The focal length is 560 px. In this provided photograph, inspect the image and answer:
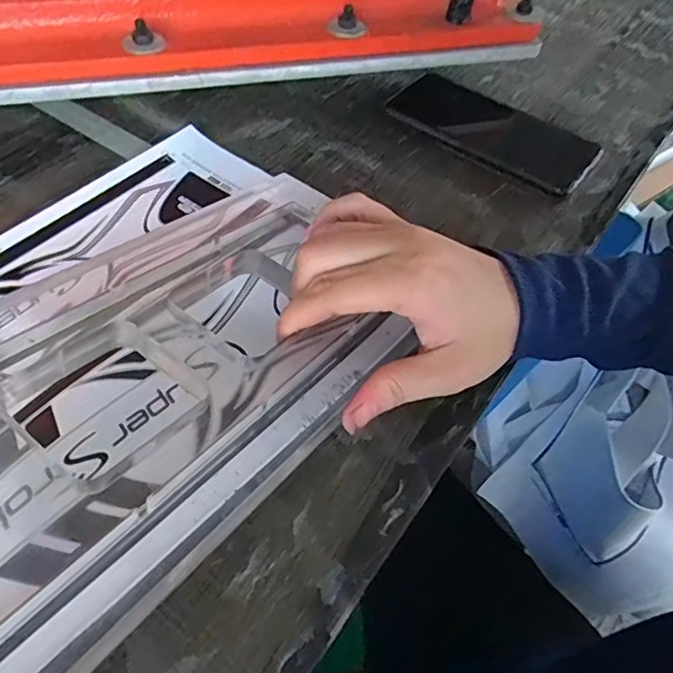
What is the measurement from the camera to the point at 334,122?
1.507 ft

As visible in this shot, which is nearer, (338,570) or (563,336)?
(338,570)

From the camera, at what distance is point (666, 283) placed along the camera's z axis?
318mm

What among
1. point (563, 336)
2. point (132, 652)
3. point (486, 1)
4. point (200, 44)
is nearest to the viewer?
point (132, 652)

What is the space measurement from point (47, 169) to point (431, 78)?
0.33 meters

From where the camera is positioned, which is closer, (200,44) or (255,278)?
(255,278)

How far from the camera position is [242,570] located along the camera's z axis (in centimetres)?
24.7

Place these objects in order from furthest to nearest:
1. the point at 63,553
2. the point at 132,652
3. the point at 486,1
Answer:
1. the point at 486,1
2. the point at 132,652
3. the point at 63,553

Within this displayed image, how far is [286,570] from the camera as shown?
0.25 metres

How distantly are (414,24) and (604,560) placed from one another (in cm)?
48.3

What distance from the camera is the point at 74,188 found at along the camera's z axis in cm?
38.2

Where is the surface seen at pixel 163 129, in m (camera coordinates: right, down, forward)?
(-0.138, -0.164, 0.437)

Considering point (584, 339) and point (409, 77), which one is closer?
point (584, 339)

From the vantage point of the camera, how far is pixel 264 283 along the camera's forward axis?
0.33 m

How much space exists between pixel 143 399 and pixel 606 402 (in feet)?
1.44

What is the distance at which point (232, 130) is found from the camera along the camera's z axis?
445 mm

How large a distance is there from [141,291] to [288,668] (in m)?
0.18

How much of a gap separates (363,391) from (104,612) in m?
0.13

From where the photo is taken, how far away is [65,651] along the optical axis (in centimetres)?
17.4

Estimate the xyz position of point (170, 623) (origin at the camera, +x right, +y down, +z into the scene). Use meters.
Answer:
(-0.069, 0.118, 0.231)

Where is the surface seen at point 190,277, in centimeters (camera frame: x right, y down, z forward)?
(-7.7, -3.1, 29.0)

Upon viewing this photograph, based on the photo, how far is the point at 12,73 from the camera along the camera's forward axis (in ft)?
1.21

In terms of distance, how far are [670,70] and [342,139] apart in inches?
14.55
